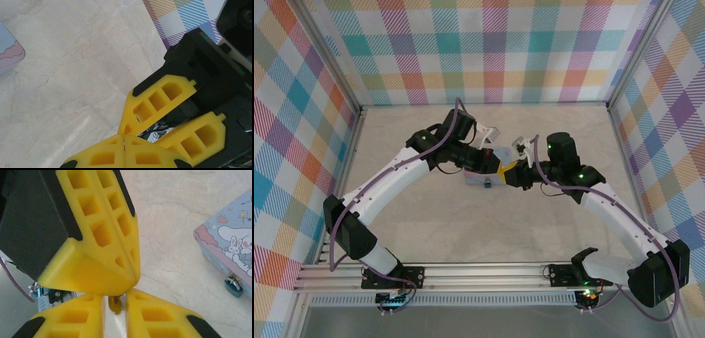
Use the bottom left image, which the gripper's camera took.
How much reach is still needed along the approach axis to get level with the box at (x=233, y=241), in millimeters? around 151 mm
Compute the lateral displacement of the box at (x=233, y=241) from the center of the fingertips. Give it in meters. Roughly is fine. right: 0.17 m
